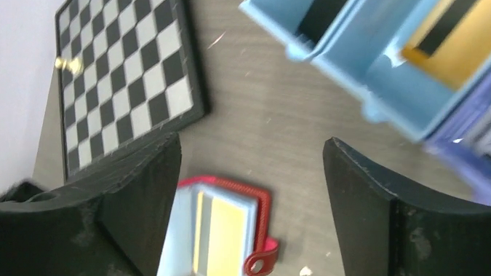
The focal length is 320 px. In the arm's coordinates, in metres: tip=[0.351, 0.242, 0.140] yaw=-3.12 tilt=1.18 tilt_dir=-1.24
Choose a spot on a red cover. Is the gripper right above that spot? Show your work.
Red cover: pixel (259, 263)
Spot straight below the gripper: (340, 151)
Error right in the image ~ -0.075 m
Error up in the image ~ -0.090 m
Image right, in the arm's axes = (cos(yaw), sin(yaw)) = (cos(-3.12), sin(-3.12)) = (-1.000, -0.022)
Image up, in the arm's axes = (-sin(yaw), cos(yaw)) = (0.022, -1.000)
Move = error right * image right + error up * image up = -0.075 * (-1.000, -0.022) + (-0.090) * (0.022, -1.000) = (0.073, 0.092) m
New position = tip + move = (0.351, 0.242) + (0.073, 0.092) = (0.424, 0.334) m
Length of the move = sqrt(0.073**2 + 0.092**2) = 0.117 m
Lined up (within 0.02 m)? 0.117 >= 0.02, so no
